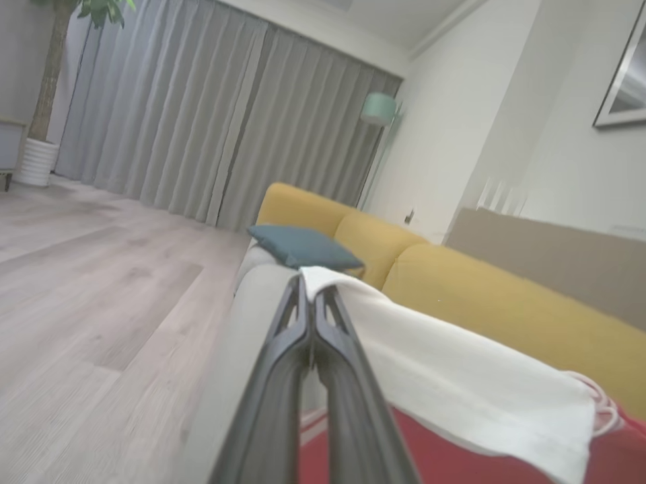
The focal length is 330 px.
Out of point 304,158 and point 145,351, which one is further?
point 304,158

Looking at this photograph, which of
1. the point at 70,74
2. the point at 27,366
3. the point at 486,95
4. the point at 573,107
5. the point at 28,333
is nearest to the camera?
the point at 27,366

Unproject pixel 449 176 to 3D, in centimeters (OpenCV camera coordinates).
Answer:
(72.2, -37.4, 192.1)

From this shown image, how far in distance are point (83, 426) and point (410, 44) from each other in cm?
384.4

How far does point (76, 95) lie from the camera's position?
10.044 feet

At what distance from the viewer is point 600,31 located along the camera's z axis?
1.56 metres

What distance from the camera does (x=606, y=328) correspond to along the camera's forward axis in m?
0.63

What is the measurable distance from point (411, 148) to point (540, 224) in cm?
160.0

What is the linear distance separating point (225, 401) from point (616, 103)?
1.77 metres

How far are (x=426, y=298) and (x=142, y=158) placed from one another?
125.91 inches

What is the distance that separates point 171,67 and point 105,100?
72.7cm

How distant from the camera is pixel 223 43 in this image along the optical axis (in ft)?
10.48

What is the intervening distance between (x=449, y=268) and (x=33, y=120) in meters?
3.16

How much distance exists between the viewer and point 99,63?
304.9cm

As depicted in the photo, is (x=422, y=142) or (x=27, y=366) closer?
(x=27, y=366)

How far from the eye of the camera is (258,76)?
3302 mm

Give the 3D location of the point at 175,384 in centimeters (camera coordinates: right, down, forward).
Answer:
(-46.6, 44.9, 99.2)

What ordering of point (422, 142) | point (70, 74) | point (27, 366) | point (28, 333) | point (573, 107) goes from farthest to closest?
point (70, 74)
point (422, 142)
point (573, 107)
point (28, 333)
point (27, 366)

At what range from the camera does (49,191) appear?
2.51m

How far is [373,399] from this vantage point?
63mm

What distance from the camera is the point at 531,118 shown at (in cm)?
170.1

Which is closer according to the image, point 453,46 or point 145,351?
point 145,351

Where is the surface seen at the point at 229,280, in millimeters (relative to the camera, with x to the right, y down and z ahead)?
(-593, 244, 2046)
